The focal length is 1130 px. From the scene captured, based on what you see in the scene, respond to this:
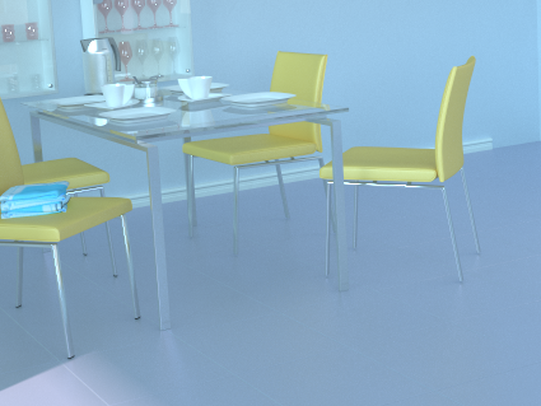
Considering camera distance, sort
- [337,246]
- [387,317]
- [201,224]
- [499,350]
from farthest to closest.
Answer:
[201,224] > [337,246] > [387,317] > [499,350]

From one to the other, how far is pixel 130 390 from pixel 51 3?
7.66ft

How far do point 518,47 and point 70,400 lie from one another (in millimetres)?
3871

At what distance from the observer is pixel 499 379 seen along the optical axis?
287 centimetres

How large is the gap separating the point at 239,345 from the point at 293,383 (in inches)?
13.4

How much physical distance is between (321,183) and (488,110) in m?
1.16

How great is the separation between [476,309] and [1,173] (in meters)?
1.50

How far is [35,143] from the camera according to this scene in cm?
429

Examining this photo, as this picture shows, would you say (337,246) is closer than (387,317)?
No

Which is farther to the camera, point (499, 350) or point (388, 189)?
point (388, 189)

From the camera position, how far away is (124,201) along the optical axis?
3.40 metres

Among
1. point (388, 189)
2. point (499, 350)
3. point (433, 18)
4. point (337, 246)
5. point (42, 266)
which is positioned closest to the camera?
point (499, 350)

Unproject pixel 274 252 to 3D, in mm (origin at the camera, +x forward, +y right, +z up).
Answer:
(4191, 13, -182)

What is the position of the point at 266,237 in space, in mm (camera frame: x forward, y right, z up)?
(4424, -16, -132)

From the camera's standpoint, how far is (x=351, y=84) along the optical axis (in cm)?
555

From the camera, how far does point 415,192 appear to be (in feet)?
16.6

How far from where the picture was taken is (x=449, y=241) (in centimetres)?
422

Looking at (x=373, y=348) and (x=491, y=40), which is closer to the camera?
(x=373, y=348)

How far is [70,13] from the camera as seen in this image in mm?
4800

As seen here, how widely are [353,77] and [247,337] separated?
2.53 m

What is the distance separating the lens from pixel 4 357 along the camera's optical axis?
322 centimetres

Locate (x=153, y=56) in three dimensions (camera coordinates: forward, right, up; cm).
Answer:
(485, -51, 63)

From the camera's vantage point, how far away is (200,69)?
514 cm
